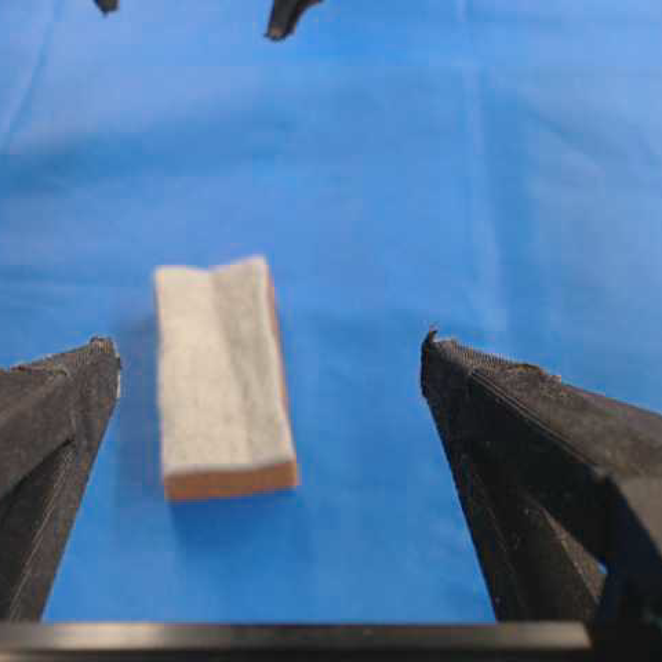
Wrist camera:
| the sponge at (222, 377) aperture needed | 52 mm |
| depth at the sponge at (222, 377) | 365 mm |
